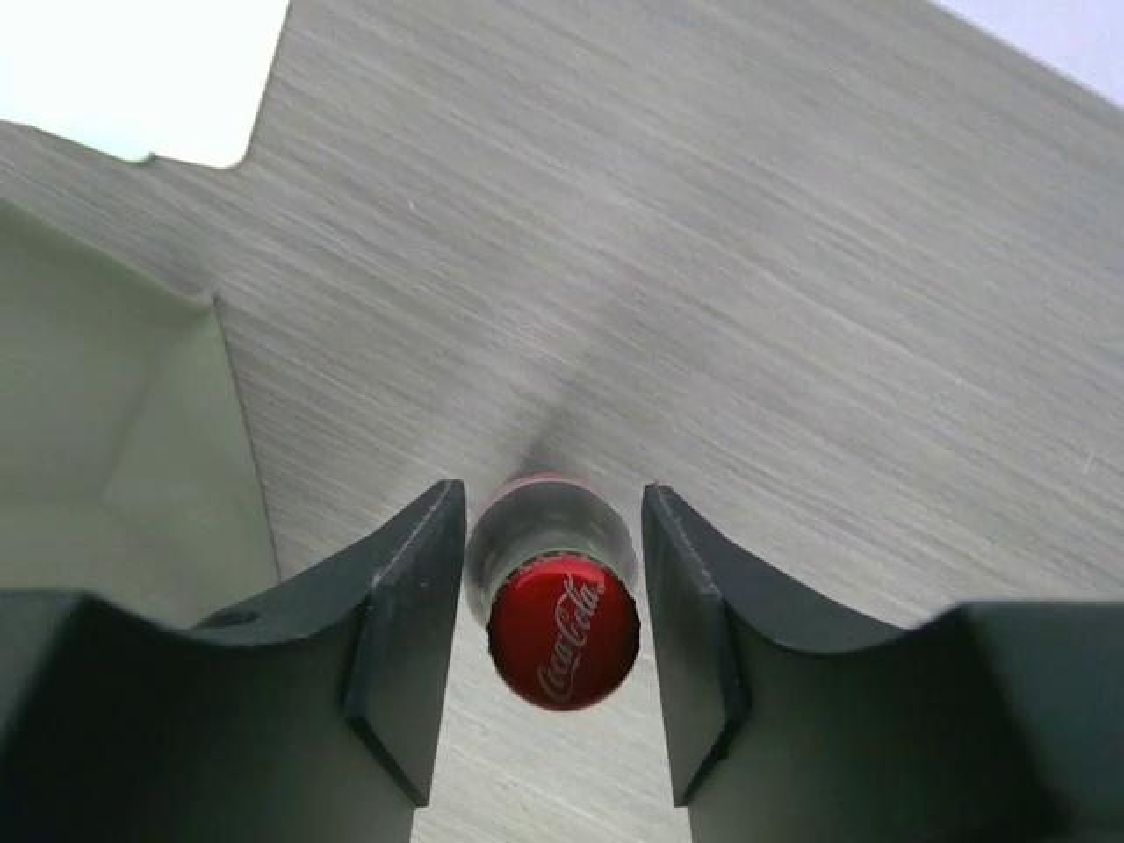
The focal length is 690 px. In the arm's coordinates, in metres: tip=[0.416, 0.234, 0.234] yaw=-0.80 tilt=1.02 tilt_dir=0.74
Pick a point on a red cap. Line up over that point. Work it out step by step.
Red cap: at (562, 633)
Spot straight below the gripper: (535, 512)
Gap right in the image ≈ 0.002 m
Gap up in the image ≈ -0.025 m
Image right, in the arm's axes = (cos(yaw), sin(yaw)) = (cos(-0.80), sin(-0.80)) = (0.697, -0.717)
Image up, in the arm's axes = (-sin(yaw), cos(yaw)) = (0.717, 0.697)
Move = gap right * image right + gap up * image up = 0.002 * (0.697, -0.717) + (-0.025) * (0.717, 0.697) = (-0.017, -0.019) m
Goal = tip + move = (0.416, 0.234) + (-0.017, -0.019) = (0.399, 0.215) m
Distance to move = sqrt((-0.017)^2 + (-0.019)^2) = 0.025 m
Lined up already (within 0.02 m)? 0.025 >= 0.02, so no
